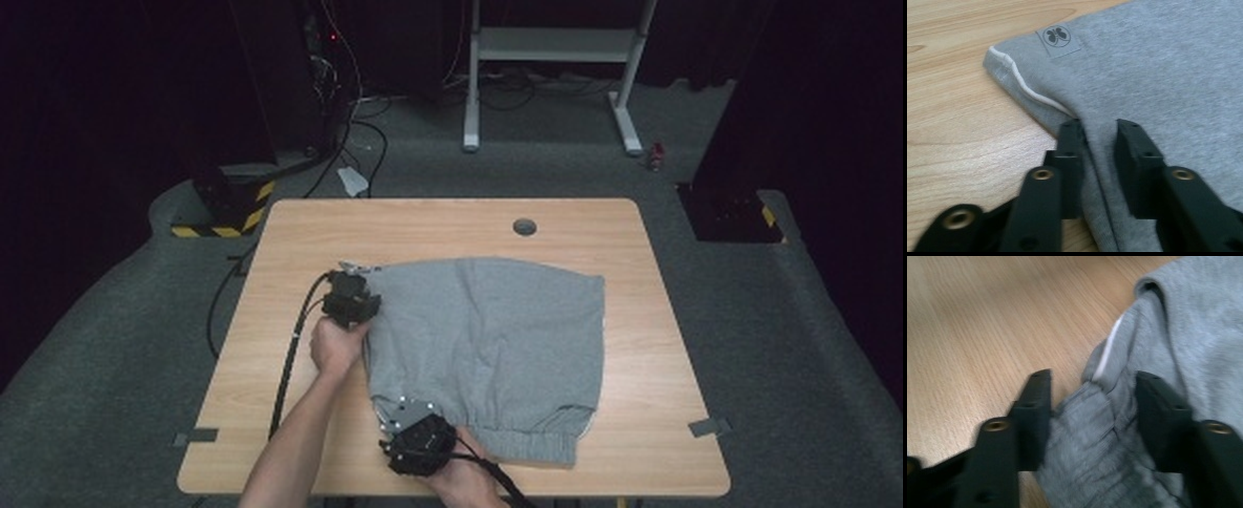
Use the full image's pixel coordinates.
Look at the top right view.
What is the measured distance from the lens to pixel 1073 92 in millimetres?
104

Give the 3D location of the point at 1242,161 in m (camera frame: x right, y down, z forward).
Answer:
(0.071, 0.015, 0.095)

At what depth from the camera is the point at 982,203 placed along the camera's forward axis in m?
0.103

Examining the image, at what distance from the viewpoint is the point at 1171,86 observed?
11.4 centimetres

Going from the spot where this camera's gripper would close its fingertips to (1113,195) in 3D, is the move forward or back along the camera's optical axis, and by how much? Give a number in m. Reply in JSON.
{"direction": "back", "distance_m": 0.026}

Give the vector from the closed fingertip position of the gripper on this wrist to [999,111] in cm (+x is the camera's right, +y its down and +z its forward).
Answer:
(-5.1, -1.5, 0.9)

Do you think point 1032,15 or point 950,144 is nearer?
point 950,144

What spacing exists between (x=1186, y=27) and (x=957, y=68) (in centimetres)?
14.1

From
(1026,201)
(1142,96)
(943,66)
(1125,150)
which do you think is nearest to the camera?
(1026,201)

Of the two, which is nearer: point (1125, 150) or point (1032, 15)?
point (1125, 150)

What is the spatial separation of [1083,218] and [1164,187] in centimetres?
3.6

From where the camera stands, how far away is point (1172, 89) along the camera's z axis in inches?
4.45

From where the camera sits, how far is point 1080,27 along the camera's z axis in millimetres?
136

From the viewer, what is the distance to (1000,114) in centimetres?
12.2

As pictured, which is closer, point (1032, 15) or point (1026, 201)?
point (1026, 201)

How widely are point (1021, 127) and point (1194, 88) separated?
0.090m

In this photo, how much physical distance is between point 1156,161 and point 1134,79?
0.189 feet

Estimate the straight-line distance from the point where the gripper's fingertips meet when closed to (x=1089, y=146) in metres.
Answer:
0.019

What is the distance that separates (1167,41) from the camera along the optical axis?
133 millimetres

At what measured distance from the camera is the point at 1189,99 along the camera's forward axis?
11.0 centimetres

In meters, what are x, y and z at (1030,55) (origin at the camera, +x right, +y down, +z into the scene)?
(-0.023, -0.036, 0.117)

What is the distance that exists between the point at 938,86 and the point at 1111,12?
0.372 ft

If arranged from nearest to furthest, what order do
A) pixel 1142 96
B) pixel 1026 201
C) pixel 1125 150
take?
1. pixel 1026 201
2. pixel 1125 150
3. pixel 1142 96

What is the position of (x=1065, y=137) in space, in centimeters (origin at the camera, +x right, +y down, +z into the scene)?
(-0.4, 0.4, 8.4)

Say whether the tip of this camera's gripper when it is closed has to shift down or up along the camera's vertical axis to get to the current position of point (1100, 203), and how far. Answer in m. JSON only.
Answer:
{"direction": "down", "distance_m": 0.021}

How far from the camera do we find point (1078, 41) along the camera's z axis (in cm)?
13.0
